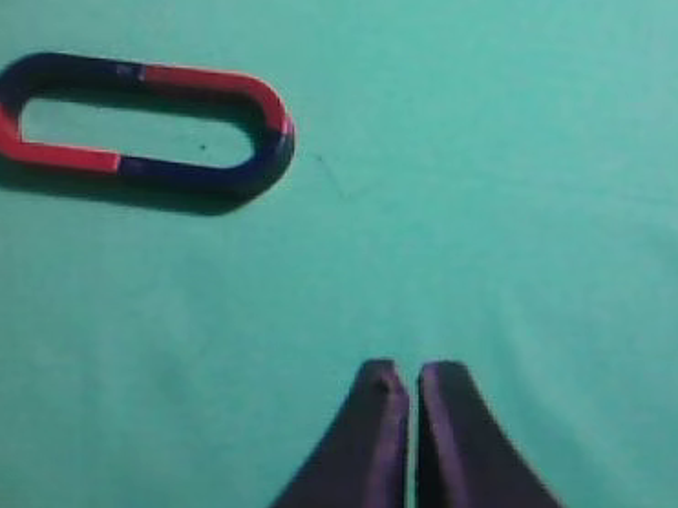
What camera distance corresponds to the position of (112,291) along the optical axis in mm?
484

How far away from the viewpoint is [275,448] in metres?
0.452

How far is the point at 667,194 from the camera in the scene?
45.2cm

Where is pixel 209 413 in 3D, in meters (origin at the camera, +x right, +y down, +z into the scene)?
(-0.063, 0.078, 0.462)

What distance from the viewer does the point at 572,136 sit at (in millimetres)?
468

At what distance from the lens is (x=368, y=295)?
0.466 metres

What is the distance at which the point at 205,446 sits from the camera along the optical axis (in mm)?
457

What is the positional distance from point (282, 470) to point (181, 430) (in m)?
0.055

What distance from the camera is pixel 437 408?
0.101 metres

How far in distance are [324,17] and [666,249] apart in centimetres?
23.0

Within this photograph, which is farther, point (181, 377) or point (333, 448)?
point (181, 377)

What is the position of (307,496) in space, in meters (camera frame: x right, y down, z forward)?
(-0.003, 0.022, 0.084)

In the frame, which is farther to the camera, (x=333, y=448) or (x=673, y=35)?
(x=673, y=35)

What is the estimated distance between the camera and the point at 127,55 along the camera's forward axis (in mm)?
522

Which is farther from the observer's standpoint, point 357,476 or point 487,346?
point 487,346

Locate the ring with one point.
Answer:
[137,128]

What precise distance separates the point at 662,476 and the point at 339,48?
27.9cm

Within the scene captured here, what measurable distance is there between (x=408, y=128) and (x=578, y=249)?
0.112m
